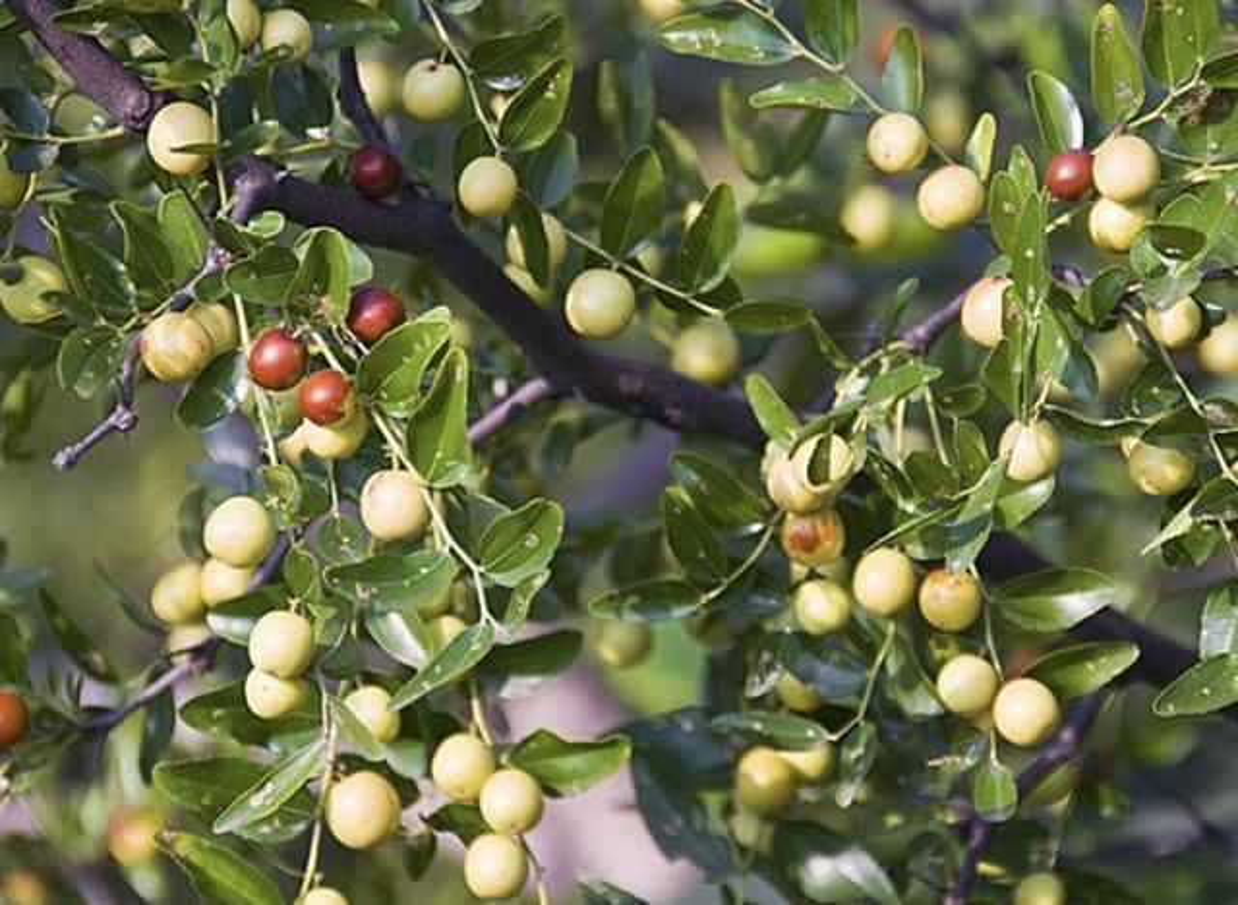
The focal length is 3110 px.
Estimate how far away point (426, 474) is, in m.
0.699
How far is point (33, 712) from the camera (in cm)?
81.7
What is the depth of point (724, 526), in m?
0.774
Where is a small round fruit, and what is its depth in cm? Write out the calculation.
Pixel: (362, 811)
Edges: (347, 847), (378, 774)
Size in the image = √((378 − 347)² + (847 − 774)²) = 79 px
Actual size ≈ 1.9 cm
Distance = focal length × actual size ÷ size in the image = 3110 × 1.9 ÷ 79 = 74.8 cm
